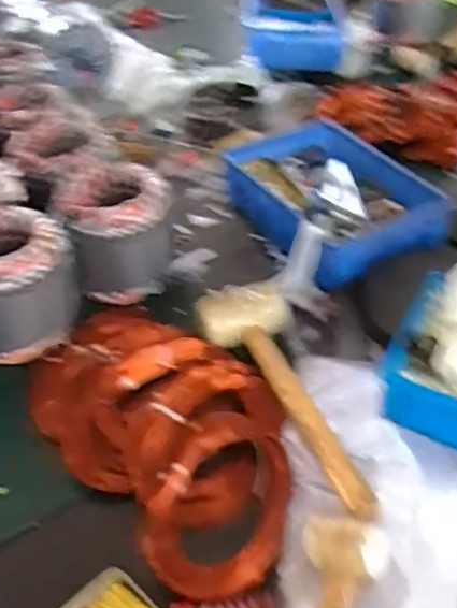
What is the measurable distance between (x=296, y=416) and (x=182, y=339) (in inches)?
6.19

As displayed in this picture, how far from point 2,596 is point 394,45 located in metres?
1.255

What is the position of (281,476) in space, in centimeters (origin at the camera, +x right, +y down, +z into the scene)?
(5.0, 16.2, 63.8)

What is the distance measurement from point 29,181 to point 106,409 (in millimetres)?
346

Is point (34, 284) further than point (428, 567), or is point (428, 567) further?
point (34, 284)

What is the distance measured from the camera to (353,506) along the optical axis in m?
0.575

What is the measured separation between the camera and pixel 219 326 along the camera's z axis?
30.09 inches

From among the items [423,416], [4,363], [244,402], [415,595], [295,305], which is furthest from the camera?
[295,305]

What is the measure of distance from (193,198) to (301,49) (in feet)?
1.453

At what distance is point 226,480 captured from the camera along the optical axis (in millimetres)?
662

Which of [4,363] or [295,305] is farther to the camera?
[295,305]

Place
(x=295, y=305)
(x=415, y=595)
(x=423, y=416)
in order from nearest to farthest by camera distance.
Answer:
(x=415, y=595) < (x=423, y=416) < (x=295, y=305)

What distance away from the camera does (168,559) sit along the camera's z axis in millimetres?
607

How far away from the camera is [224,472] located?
66.6cm

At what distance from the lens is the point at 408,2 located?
1.421m

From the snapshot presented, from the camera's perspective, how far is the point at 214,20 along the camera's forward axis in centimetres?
164.4

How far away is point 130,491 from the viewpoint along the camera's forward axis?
2.153 feet

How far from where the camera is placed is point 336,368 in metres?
0.736

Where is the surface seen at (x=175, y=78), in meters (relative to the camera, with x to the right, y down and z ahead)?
(-0.098, -0.418, 1.230)

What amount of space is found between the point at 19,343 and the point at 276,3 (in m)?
1.021

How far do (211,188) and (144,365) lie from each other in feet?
1.379

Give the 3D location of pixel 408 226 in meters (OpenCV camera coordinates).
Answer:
(0.229, -0.099, 0.841)

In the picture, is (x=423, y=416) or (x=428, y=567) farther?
(x=423, y=416)
